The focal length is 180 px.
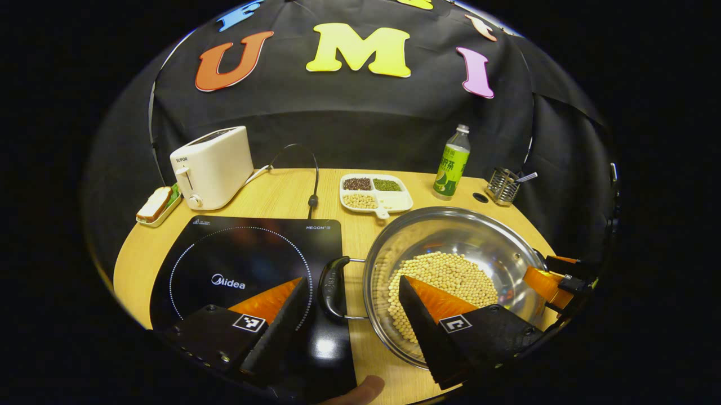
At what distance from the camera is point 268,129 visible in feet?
1.59

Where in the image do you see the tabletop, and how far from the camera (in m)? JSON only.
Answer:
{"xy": [281, 194], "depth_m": 0.389}

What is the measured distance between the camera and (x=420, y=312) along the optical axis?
0.09 m

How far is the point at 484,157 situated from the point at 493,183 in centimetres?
23.2

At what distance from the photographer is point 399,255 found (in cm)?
21.9

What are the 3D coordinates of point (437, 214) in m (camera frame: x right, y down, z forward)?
(0.109, 0.014, 0.237)

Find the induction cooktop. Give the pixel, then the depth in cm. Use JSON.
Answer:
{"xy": [247, 264], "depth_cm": 17.1}

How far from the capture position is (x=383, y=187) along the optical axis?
41.4 centimetres

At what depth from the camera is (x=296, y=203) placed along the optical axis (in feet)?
1.18

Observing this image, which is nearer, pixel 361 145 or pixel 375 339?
pixel 375 339

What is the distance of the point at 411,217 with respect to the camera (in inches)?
8.81

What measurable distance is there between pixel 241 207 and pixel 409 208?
0.35 metres

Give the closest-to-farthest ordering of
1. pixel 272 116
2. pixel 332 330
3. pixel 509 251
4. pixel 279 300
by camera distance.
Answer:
pixel 279 300 < pixel 332 330 < pixel 509 251 < pixel 272 116

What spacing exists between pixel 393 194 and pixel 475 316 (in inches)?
13.21

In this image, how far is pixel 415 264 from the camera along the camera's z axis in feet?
0.73

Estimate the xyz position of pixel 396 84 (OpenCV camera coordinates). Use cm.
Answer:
(12.0, -44.3, 44.5)

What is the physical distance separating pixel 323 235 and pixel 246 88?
604 millimetres

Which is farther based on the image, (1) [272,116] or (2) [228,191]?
(1) [272,116]

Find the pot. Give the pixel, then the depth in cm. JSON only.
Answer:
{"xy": [450, 235], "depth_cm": 24.6}

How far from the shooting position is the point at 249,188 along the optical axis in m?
0.40
